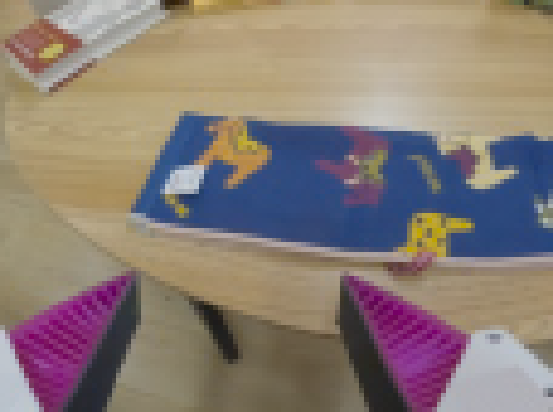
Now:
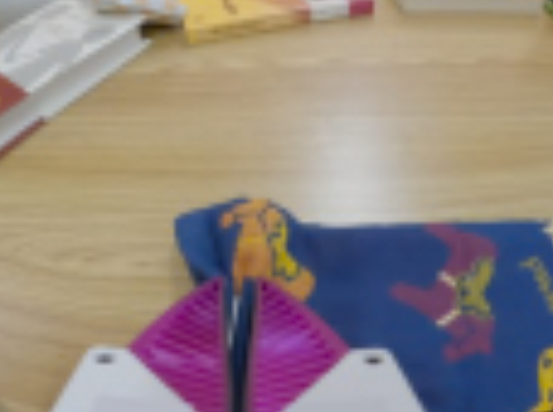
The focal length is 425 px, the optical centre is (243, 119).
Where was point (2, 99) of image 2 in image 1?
[67, 46]
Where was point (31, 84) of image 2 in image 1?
[87, 37]
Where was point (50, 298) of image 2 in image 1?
[91, 151]
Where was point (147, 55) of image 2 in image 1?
[167, 21]
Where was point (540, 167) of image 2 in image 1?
[417, 95]
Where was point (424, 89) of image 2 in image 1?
[346, 44]
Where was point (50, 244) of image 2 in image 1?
[94, 125]
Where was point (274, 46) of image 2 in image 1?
[252, 15]
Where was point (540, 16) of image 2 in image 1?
out of view
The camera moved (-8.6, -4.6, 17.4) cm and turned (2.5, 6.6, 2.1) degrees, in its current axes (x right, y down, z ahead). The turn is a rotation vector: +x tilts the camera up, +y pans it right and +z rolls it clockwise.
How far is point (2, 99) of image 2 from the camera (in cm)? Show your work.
In image 1: (67, 46)
Lens distortion: too large to triangulate
Depth: about 30.4 cm
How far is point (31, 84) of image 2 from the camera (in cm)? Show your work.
In image 1: (87, 37)
Lens distortion: too large to triangulate
Depth: about 31.8 cm
